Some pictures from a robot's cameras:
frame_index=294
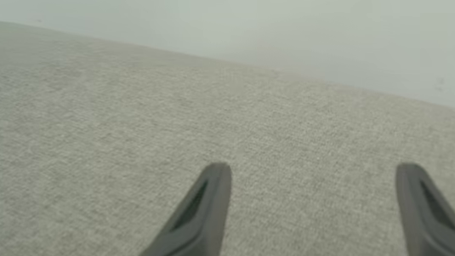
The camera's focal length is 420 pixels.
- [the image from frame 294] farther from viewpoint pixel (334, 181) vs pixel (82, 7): pixel (82, 7)
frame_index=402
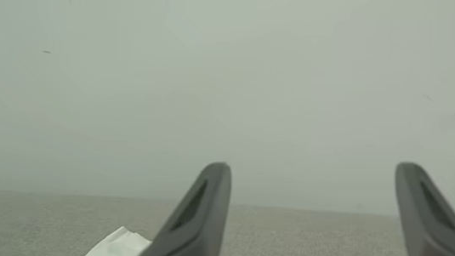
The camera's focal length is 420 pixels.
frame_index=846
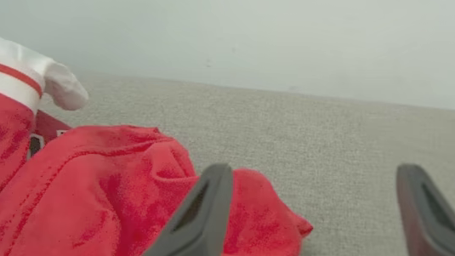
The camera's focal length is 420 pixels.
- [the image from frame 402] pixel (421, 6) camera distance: 532 millimeters
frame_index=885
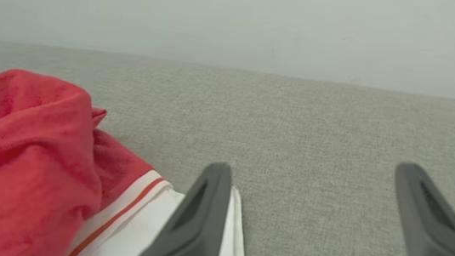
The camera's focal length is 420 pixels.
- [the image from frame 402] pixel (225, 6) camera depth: 621 millimeters
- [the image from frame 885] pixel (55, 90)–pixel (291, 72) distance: 427 millimeters
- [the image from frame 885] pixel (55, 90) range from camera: 265 millimeters
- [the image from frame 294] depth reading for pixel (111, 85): 303 millimeters
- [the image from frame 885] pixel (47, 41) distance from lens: 767 millimeters
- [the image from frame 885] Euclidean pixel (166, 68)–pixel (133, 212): 236 millimeters
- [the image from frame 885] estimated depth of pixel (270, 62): 644 millimeters
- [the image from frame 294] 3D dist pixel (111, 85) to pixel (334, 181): 181 millimeters
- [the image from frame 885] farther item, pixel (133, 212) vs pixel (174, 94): pixel (174, 94)
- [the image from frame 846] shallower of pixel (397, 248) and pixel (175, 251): pixel (175, 251)
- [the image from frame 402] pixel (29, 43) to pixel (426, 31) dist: 623 millimeters
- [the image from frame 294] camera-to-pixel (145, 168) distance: 202 millimeters
